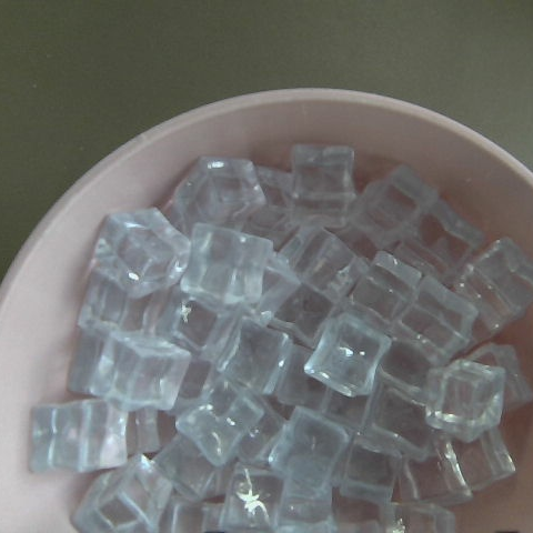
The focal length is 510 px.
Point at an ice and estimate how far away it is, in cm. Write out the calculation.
Position in the image: (77, 435)
Endpoints: (78, 400), (78, 471)
Apparent size = 471 - 400 = 71 px
True size: about 2.2 cm
Depth = focal length * true size / apparent size = 510 * 2.2 / 71 = 15.8 cm
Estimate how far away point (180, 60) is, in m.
0.247
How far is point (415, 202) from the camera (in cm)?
19.2
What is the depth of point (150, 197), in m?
0.175
